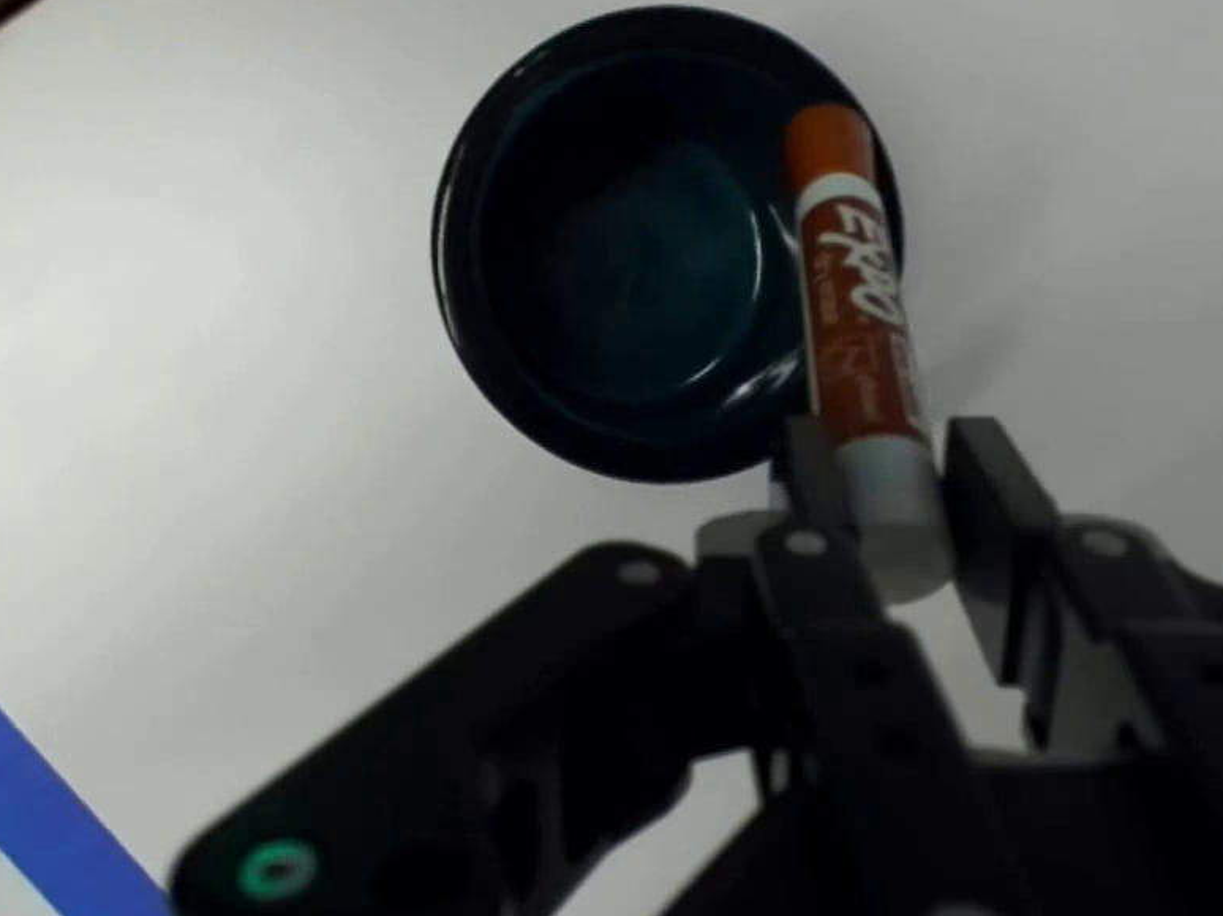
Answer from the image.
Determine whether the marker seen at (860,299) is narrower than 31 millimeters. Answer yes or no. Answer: yes
